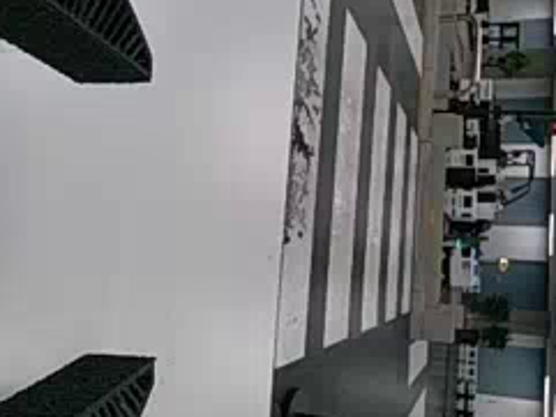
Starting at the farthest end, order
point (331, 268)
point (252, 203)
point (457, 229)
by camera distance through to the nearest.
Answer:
1. point (457, 229)
2. point (331, 268)
3. point (252, 203)

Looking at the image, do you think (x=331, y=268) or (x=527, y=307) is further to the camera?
(x=527, y=307)

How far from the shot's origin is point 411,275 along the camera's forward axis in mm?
6321

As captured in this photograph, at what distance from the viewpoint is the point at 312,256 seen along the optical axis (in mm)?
2899

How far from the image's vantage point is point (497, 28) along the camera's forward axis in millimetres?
13661

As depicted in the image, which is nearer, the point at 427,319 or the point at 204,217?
the point at 204,217

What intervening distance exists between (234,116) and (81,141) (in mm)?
197

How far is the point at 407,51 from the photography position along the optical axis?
544.8cm

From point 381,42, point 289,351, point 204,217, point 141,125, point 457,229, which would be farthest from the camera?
point 457,229

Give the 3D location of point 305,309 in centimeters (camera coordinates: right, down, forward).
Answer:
(16.3, 57.2, 281.9)

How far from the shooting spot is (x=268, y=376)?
1.934ft

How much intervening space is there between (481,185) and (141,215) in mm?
9879

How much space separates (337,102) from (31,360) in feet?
10.10

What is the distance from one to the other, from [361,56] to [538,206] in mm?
11590

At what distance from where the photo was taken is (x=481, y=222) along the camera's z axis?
32.397 ft

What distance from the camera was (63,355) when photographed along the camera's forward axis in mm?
322

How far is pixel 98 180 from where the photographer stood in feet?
1.13

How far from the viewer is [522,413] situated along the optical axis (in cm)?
1256.3

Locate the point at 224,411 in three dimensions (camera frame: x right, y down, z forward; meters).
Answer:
(-0.051, 0.202, 0.504)

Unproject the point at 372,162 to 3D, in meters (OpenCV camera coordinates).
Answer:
(0.805, -0.390, 4.172)

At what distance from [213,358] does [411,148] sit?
5.84 meters

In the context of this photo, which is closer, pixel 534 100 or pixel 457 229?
pixel 457 229

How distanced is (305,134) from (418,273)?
4.45 meters
